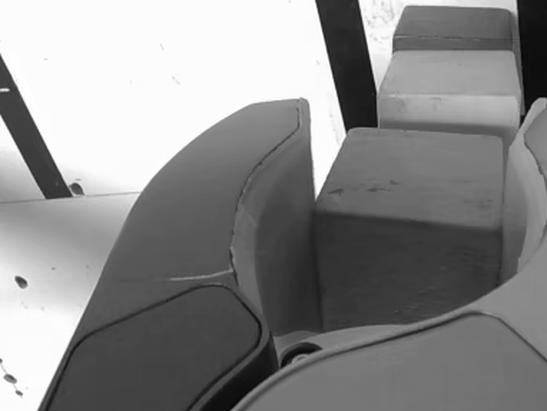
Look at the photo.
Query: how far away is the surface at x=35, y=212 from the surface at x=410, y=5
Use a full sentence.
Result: The distance of the surface at x=410, y=5 from the surface at x=35, y=212 is about 25.5 cm.
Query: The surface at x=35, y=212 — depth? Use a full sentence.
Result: The estimated depth of the surface at x=35, y=212 from the camera is 35.2 cm.
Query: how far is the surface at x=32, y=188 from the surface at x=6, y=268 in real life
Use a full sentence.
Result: distance from the surface at x=6, y=268 to the surface at x=32, y=188 is roughly 8.0 cm
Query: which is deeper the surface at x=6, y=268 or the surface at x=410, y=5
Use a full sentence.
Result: Given the surface at x=6, y=268 and the surface at x=410, y=5, the farther one from the lens is the surface at x=6, y=268.
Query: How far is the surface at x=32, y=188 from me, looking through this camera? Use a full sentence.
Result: The surface at x=32, y=188 appears at a camera distance of 34.1 cm.
